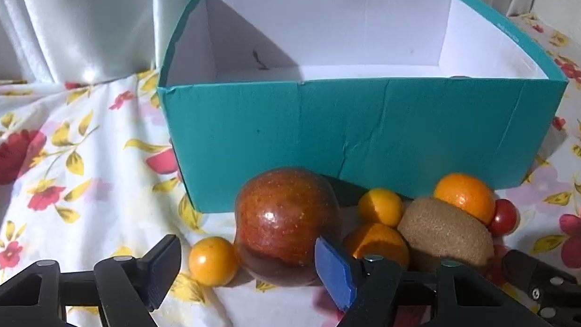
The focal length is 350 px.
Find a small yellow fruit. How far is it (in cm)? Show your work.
Location: (213, 260)
Edge pixels: (211, 236), (216, 287)
Span in pixels = √((216 − 211)² + (287 − 236)²) = 51 px
True span ≈ 3.1 cm
Depth = focal length × true span / span in pixels = 350 × 3.1 / 51 = 21.3 cm
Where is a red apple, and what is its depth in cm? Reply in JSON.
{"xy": [285, 223], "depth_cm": 17.4}
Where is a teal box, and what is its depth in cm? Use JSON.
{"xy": [363, 129], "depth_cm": 19.9}
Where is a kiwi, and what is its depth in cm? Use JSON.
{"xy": [445, 239], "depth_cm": 18.0}
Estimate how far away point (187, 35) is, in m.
0.288
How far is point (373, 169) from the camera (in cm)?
22.4
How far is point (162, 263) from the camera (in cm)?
11.2
